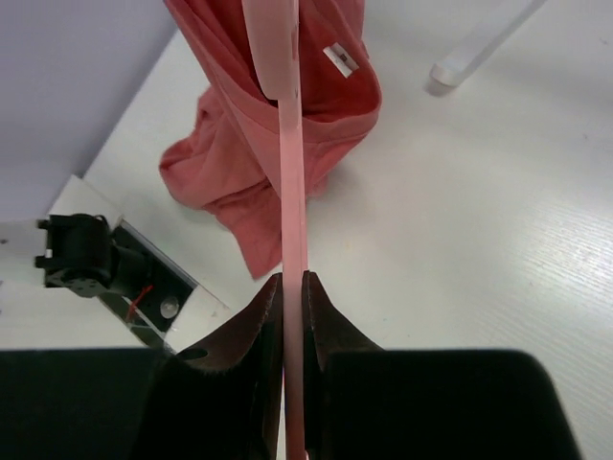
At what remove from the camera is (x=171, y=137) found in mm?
610

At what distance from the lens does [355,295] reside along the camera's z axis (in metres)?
0.415

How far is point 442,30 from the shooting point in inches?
18.18

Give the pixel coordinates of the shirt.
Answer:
[249, 125]

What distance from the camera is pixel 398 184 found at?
0.430 meters

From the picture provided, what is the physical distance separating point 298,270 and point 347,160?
1.158 feet

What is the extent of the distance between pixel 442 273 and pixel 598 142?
193mm

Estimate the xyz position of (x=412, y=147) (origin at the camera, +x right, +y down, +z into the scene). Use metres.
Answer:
(0.120, -0.099, 0.436)

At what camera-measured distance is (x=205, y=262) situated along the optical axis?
51.3 centimetres

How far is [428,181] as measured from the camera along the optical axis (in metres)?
0.416

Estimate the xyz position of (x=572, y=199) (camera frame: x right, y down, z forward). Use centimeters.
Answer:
(25.0, -3.1, 35.4)

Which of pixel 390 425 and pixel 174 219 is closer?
pixel 390 425

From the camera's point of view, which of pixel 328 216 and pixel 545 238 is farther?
pixel 328 216

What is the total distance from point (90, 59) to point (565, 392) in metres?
0.778

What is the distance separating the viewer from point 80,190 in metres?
0.666

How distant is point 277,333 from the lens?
0.094m

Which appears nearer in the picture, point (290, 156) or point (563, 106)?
point (290, 156)

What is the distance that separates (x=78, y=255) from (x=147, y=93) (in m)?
0.373
